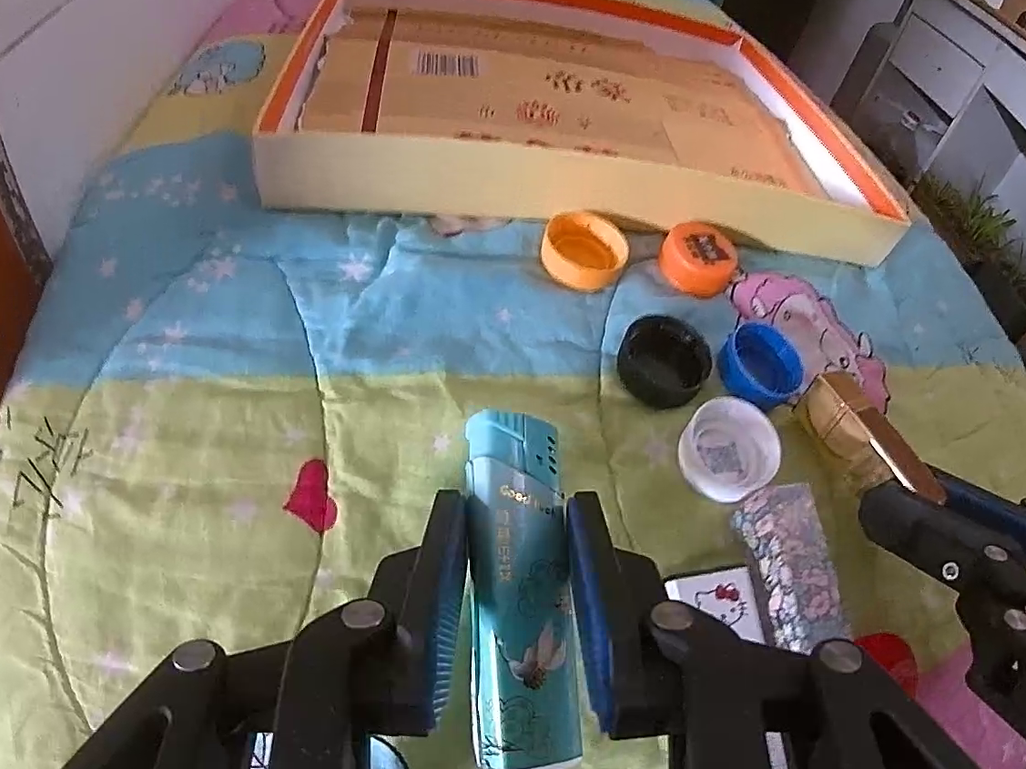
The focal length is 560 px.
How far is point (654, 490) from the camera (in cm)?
15.5
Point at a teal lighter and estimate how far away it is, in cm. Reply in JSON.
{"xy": [523, 633], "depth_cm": 9.7}
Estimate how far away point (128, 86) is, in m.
0.21
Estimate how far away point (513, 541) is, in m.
0.11
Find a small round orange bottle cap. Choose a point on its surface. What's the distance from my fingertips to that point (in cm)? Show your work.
Where the fingertips would meet: pixel (517, 508), depth ≈ 13.1 cm
Small round orange bottle cap: pixel (695, 259), depth ≈ 20.0 cm
Forward = object depth - fingertip depth = 20.0 - 13.1 = 6.9 cm
Right of the fingertips ≈ 6.7 cm
Down from the fingertips ≈ -7.3 cm
Distance = √(forward² + right² + down²) = √(6.9² + 6.7² + (-7.3)²) = 12.1 cm
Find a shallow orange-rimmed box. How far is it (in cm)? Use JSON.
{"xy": [306, 169], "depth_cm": 17.6}
